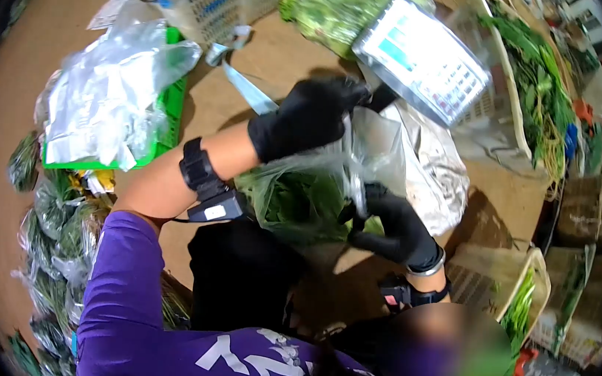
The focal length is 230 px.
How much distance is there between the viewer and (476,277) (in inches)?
20.26

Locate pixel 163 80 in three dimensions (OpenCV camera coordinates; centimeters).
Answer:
(-32.5, -25.1, 41.9)

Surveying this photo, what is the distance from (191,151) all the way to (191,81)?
0.565 metres

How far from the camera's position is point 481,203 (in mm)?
719

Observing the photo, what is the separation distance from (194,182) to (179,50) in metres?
0.457

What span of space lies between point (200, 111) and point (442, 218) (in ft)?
2.811

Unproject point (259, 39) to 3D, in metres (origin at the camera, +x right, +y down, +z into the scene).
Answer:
(-0.139, -0.489, 0.627)

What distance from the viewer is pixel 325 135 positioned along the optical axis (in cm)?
23.1

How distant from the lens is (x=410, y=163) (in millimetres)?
649

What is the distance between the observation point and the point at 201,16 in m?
0.409

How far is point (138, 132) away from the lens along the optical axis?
40.7cm

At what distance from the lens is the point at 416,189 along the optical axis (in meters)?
0.654

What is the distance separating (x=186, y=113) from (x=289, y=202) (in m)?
0.461

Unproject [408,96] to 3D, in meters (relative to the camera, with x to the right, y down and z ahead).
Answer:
(0.200, -0.168, 0.364)

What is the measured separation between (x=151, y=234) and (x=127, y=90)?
409 millimetres

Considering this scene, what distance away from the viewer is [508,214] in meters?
0.778

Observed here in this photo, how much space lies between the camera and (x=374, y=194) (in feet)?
0.810
